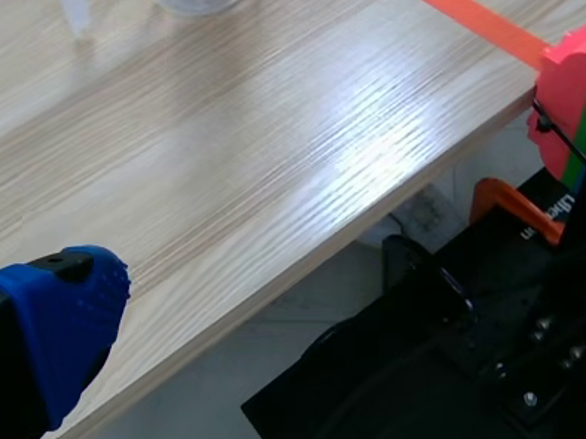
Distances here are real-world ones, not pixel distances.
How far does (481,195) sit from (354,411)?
0.756 feet

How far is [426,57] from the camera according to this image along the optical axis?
1.129ft

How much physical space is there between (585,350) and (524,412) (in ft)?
0.213

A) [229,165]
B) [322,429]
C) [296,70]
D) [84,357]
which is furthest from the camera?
[322,429]

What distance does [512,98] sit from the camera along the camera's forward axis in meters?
0.315

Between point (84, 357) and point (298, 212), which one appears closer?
point (84, 357)

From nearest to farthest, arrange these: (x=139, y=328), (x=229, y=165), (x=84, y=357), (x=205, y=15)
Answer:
(x=84, y=357), (x=139, y=328), (x=229, y=165), (x=205, y=15)

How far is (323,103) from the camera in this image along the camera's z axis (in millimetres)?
340

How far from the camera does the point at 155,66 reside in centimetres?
38.7

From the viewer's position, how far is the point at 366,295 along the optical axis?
1.070m

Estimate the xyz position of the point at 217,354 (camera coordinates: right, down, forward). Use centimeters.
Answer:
(-13.7, 24.8, 106.6)

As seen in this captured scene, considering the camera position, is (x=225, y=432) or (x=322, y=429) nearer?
(x=322, y=429)

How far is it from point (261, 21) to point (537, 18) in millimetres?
172

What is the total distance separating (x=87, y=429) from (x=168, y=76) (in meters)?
0.219

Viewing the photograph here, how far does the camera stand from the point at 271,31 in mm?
384

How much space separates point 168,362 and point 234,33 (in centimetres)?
22.3

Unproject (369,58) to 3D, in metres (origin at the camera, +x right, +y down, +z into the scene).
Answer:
(0.046, -0.096, 0.353)

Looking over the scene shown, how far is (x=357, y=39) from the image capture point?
0.365m

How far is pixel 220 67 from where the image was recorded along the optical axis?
374 millimetres

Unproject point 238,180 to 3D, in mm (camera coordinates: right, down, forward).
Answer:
(-29, -21, 321)

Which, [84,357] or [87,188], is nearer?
[84,357]

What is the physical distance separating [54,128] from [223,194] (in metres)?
0.132

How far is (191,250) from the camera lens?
0.988 feet
